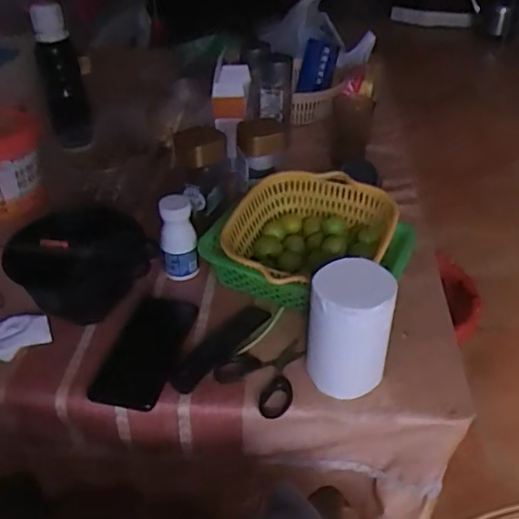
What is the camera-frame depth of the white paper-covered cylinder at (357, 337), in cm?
59.2
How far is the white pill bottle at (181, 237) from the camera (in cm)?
73.6
